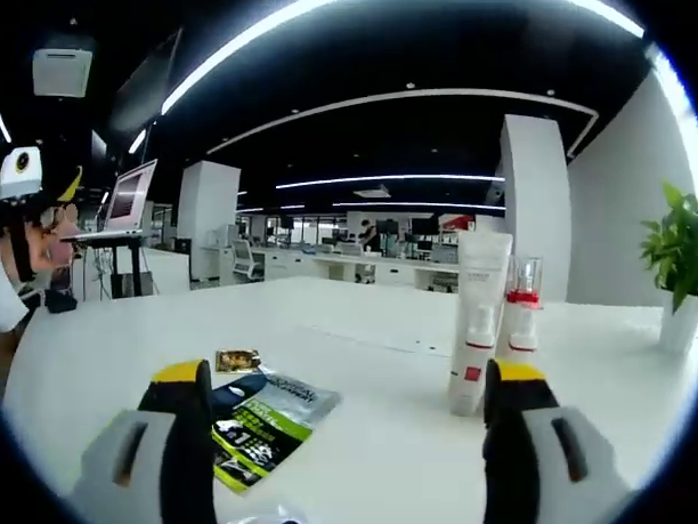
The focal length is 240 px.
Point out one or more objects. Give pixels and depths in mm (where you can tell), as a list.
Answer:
- white tube [477,330]: 192 mm
- potted plant [684,256]
- white table [372,454]: 148 mm
- red collar [524,297]: 190 mm

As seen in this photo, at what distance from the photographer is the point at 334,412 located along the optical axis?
20.5 cm

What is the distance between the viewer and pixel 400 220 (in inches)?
188.42

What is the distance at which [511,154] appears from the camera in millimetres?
1952

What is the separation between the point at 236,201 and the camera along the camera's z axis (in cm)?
436.6

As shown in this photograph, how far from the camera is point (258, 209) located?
4.840m

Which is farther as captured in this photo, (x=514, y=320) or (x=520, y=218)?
(x=520, y=218)

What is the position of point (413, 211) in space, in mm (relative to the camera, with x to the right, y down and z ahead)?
(1320, -1027, 4725)

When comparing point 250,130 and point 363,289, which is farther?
point 250,130

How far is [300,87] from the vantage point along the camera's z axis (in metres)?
2.209

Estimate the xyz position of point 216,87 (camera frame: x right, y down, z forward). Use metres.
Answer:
(-1.607, -2.109, 1.993)

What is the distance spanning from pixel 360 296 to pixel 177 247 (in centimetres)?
431.9

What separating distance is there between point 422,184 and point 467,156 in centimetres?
120.3

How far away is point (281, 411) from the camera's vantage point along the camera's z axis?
19.2 centimetres

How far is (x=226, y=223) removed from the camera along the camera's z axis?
416.5 centimetres

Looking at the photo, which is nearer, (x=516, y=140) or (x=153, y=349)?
(x=153, y=349)

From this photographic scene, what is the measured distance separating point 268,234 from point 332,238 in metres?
1.401

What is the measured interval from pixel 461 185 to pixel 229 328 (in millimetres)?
4956
